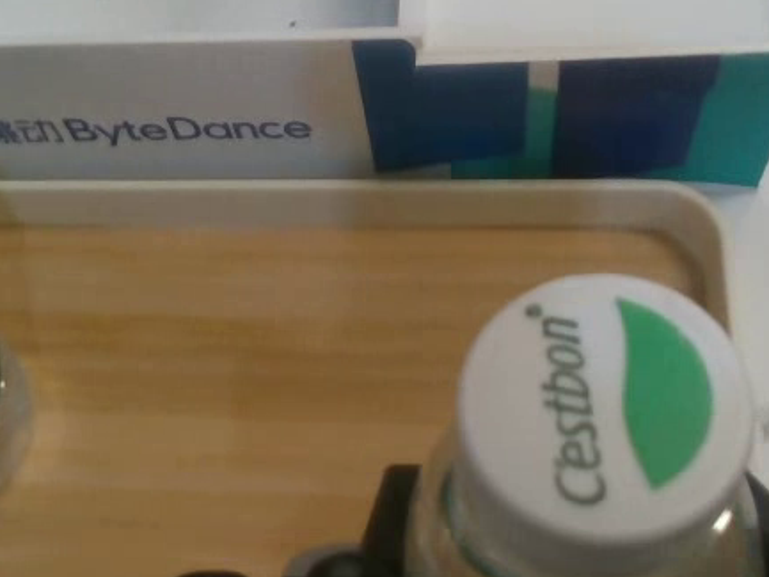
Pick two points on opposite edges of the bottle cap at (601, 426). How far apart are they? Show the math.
Actual size ≈ 3.4 cm
Edges: (459, 421), (752, 433)
Apparent size = √((752 - 459)² + (433 - 421)²) = 293 px
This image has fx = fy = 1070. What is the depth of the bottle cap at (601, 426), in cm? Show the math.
Distance from the camera = focal length × actual size / apparent size = 1070 × 3.4 / 293 = 12.4 cm
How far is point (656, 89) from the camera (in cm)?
29.7
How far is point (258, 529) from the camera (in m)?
0.309
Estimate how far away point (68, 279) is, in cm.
35.1
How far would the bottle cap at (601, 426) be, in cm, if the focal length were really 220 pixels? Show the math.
Distance from the camera = focal length × actual size / apparent size = 220 × 3.4 / 293 = 2.6 cm
